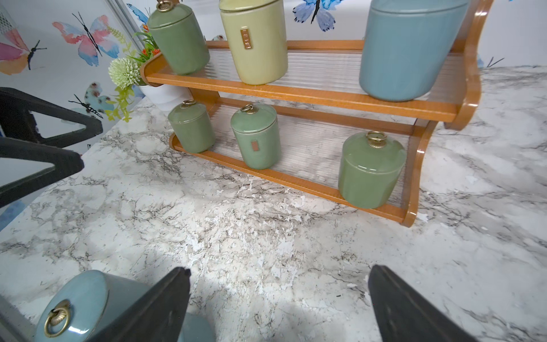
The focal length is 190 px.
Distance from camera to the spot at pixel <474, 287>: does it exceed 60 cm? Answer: no
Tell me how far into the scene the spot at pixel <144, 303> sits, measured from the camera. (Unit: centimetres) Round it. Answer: 7 cm
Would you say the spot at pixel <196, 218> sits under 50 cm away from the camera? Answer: yes
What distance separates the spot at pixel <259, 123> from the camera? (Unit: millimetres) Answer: 303 mm
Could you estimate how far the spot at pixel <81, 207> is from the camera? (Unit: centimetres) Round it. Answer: 42 cm
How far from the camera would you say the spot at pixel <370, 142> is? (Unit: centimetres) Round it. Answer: 24 cm
